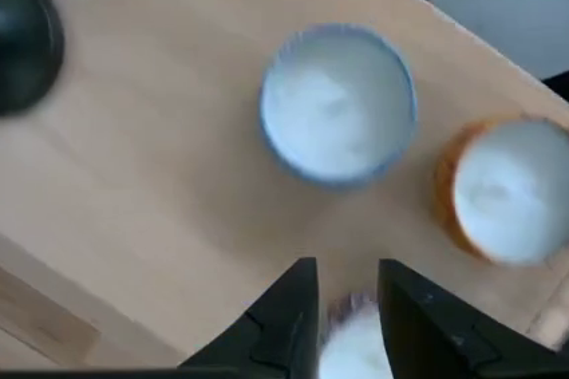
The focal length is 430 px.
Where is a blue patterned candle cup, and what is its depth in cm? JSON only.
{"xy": [339, 107], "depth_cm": 16.9}
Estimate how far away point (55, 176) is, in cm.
19.6
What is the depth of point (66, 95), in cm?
19.3
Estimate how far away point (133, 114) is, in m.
0.194
